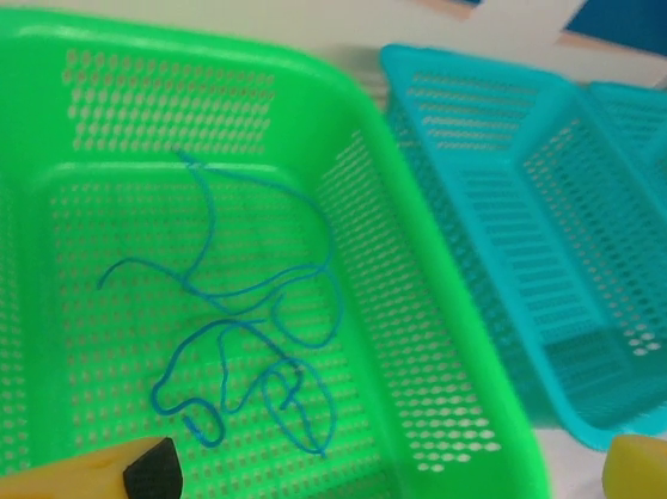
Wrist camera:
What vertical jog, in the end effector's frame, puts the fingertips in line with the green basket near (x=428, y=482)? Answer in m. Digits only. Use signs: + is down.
0.171
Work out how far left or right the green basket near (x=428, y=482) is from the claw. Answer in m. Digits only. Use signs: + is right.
0.026
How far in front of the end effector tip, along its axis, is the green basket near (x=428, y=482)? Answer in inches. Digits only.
5.7
